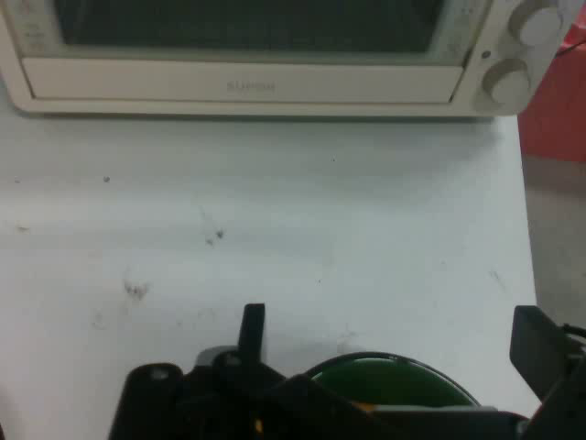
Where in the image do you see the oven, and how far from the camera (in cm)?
[265,65], 50.0 cm

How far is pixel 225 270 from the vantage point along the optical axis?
46.1 centimetres

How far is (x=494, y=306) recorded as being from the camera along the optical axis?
46.5 centimetres

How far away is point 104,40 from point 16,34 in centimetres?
7.0

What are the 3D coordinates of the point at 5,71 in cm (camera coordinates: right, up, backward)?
(-24.9, 12.8, -48.2)

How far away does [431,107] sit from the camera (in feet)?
1.83

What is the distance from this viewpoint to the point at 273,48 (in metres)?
0.49

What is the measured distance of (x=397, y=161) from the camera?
55.0 cm

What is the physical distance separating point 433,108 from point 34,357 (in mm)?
419

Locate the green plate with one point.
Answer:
(393,377)

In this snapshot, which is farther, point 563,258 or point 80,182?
point 563,258

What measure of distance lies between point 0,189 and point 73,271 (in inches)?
4.40

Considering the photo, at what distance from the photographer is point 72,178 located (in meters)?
0.50

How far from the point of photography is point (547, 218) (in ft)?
4.76

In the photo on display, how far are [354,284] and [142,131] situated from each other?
25.5 centimetres

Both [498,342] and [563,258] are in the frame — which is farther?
[563,258]

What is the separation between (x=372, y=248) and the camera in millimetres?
487

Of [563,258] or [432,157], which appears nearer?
[432,157]

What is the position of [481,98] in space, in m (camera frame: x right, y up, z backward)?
(0.185, 0.119, -0.550)
